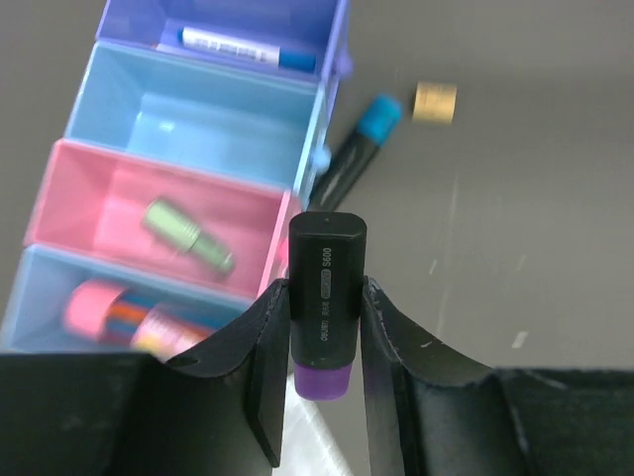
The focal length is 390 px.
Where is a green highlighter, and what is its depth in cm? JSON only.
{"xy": [163, 218], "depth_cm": 31.2}
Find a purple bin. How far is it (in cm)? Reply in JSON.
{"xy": [309, 29], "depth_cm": 31.5}
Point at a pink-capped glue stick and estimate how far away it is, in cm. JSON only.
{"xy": [109, 312], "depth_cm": 28.1}
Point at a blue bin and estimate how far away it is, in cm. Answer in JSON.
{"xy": [50, 275], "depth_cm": 27.9}
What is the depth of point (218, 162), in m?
0.329
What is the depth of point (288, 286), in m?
0.134
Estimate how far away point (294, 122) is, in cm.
31.9
